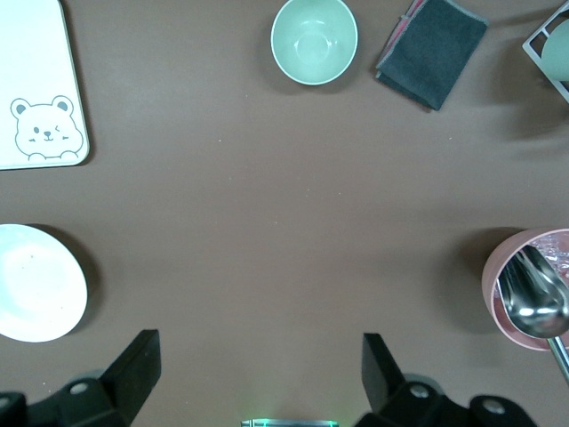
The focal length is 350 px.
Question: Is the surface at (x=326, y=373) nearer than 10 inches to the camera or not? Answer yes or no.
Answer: No.

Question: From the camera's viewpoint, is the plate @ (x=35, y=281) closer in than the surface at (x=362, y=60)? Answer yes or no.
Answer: No.

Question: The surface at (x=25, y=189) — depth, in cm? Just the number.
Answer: 59.7

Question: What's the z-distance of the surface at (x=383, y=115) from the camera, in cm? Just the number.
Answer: 55.0

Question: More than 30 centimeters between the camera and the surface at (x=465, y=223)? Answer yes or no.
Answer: Yes.

